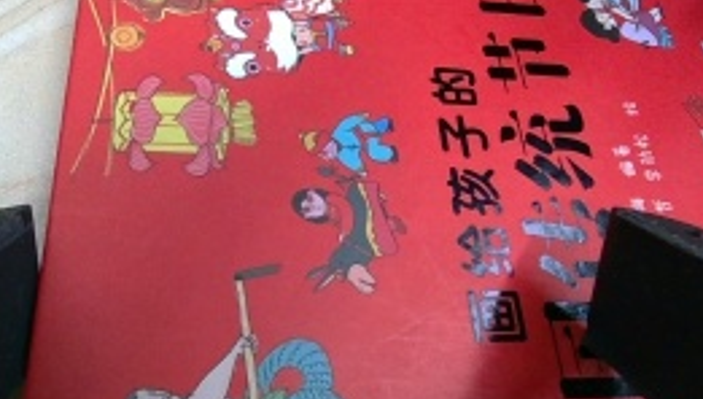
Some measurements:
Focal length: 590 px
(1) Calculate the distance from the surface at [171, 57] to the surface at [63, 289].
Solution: Approximately 4.3 cm.
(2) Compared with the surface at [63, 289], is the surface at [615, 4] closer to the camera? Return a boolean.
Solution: false
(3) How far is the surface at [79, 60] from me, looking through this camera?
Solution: The camera is 9.4 cm from the surface at [79, 60].
